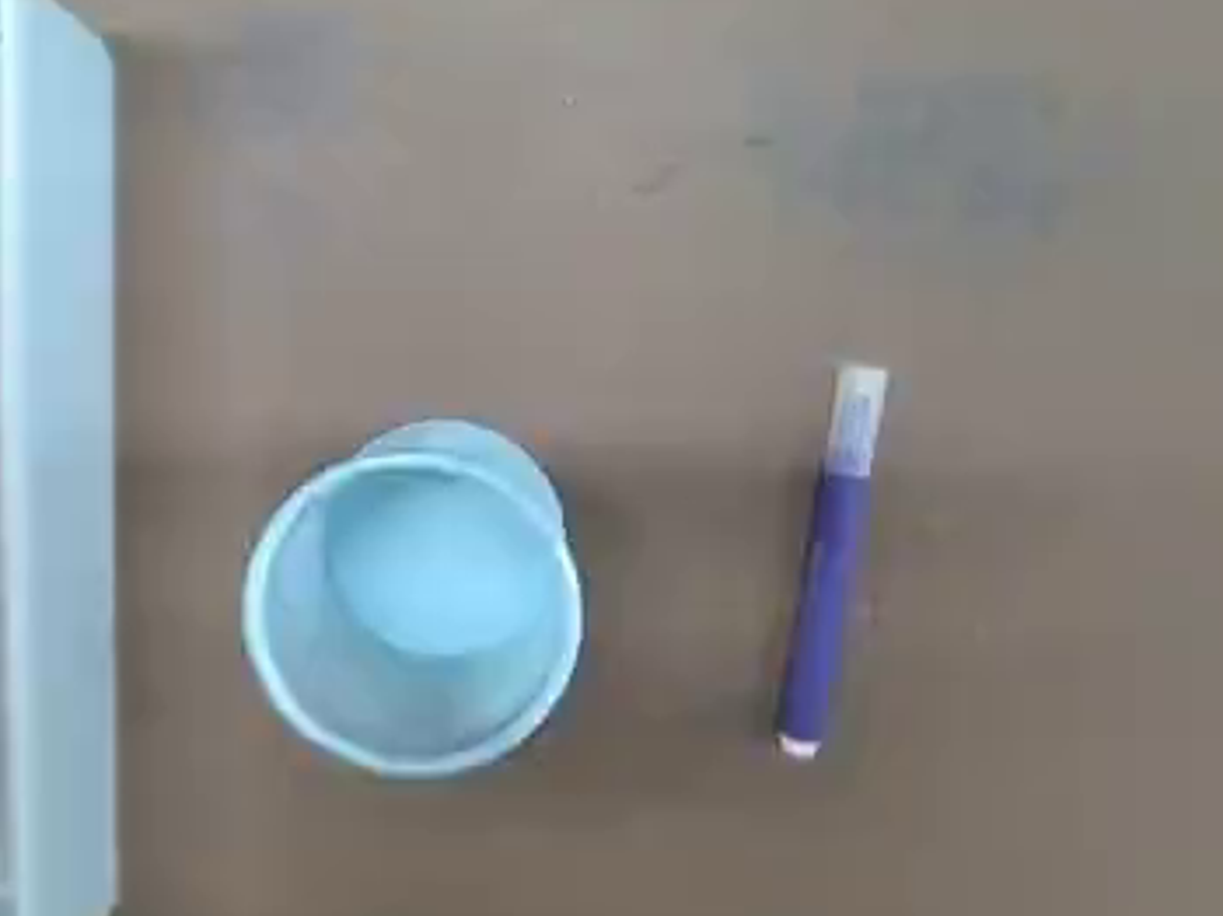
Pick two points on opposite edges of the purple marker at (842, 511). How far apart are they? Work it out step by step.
Actual span ≈ 13.1 cm
Edges: (799, 758), (867, 369)
Apparent span = √((867 − 799)² + (758 − 369)²) = 395 px
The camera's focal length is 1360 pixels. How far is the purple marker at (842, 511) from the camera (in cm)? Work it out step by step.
Distance from the camera = focal length × actual span / apparent span = 1360 × 13.1 / 395 = 45.1 cm
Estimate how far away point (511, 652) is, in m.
0.444
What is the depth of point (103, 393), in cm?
43.1
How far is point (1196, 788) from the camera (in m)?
0.470
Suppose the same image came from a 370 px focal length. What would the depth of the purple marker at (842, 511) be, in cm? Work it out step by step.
Distance from the camera = focal length × actual span / apparent span = 370 × 13.1 / 395 = 12.3 cm
